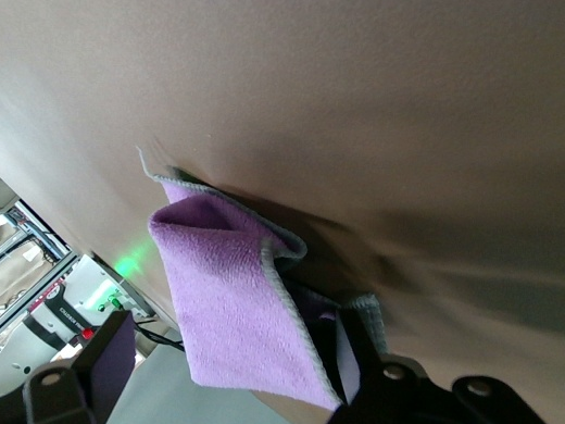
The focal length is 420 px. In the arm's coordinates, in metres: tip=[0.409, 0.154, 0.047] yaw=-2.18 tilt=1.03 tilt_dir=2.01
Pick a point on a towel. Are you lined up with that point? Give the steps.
Towel: at (254, 327)
Spot straight below the gripper: (259, 291)
Error right in the picture ~ 0.002 m
Error up in the picture ~ -0.028 m
Picture right, in the arm's axes = (cos(yaw), sin(yaw)) = (cos(-2.18), sin(-2.18)) = (-0.572, -0.820)
Picture up, in the arm's axes = (-sin(yaw), cos(yaw)) = (0.820, -0.572)
Move = error right * picture right + error up * picture up = 0.002 * (-0.572, -0.820) + (-0.028) * (0.820, -0.572) = (-0.024, 0.014) m
New position = tip + move = (0.409, 0.154) + (-0.024, 0.014) = (0.385, 0.168) m
Length of the move = sqrt((-0.024)**2 + 0.014**2) = 0.028 m
Lined up (within 0.02 m)? 0.028 >= 0.02, so no
